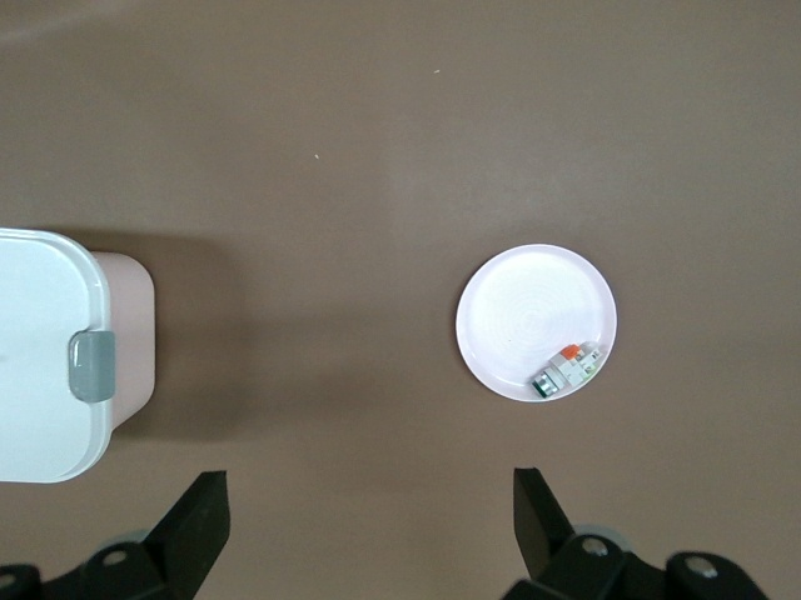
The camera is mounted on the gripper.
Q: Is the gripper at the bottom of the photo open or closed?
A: The gripper is open.
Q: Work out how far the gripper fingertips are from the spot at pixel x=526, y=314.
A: 43.7 cm
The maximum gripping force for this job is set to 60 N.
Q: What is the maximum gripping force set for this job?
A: The maximum gripping force is set to 60 N.
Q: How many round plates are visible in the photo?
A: One round plate.
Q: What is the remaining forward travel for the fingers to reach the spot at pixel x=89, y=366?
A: 27.0 cm
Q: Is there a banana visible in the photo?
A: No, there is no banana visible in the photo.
